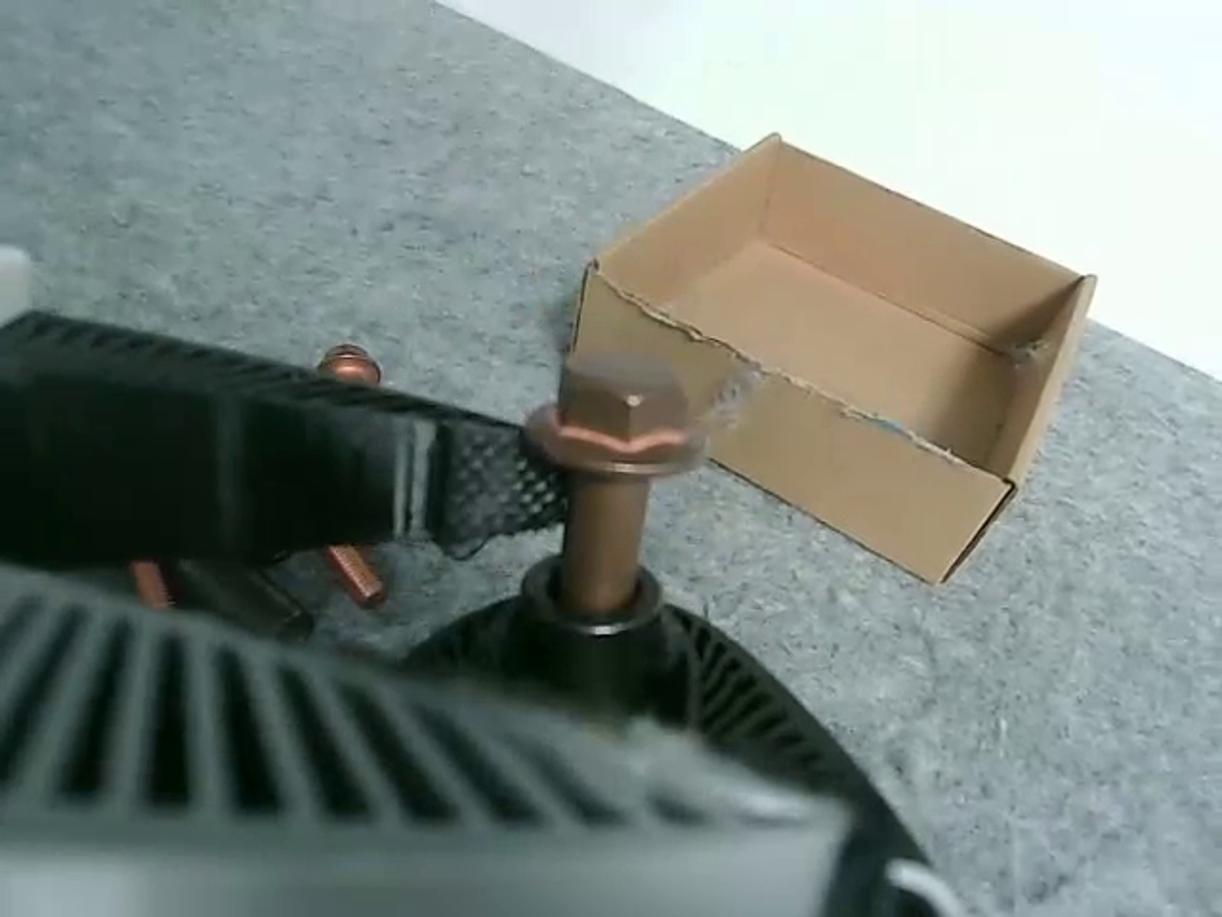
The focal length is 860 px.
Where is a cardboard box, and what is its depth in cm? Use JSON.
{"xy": [905, 342], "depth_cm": 37.1}
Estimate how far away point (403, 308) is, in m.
0.327
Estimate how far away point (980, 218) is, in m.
0.431
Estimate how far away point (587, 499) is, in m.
0.097
